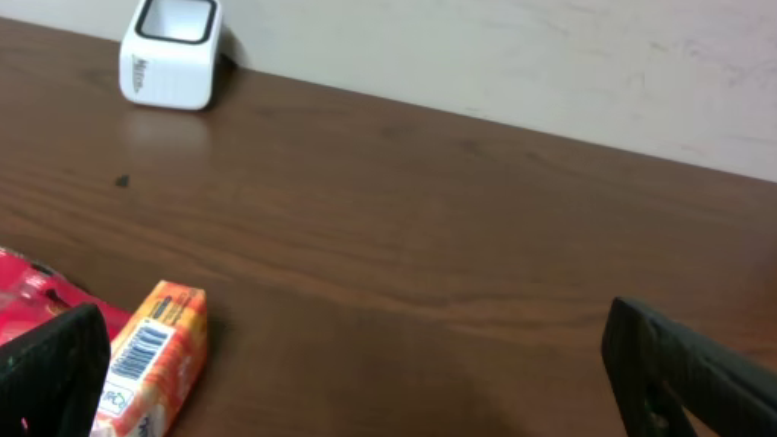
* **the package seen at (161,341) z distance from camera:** 214 mm.
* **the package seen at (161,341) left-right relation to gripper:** Left.
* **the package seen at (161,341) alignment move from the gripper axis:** 82 mm left, 88 mm down.
